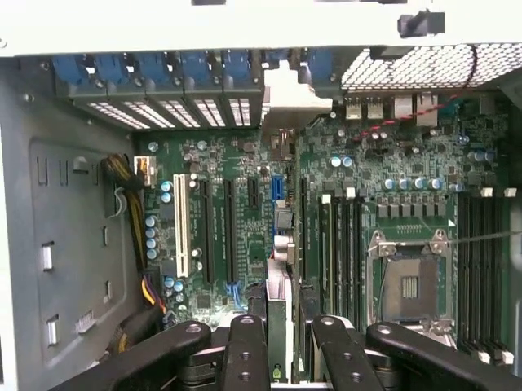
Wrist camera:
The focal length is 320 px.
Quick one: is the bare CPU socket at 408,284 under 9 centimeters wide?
yes
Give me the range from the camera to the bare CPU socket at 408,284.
28.1 centimeters
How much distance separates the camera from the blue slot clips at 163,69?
15.5 centimeters
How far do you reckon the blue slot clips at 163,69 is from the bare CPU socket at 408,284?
25.8 centimeters
